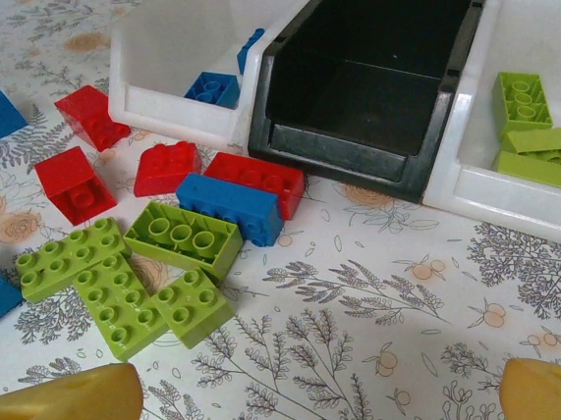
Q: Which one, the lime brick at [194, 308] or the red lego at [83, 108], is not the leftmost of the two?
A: the lime brick
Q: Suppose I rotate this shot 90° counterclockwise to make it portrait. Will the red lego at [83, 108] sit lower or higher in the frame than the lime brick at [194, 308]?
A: lower
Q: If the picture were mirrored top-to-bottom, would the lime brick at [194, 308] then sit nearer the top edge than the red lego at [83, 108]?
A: yes
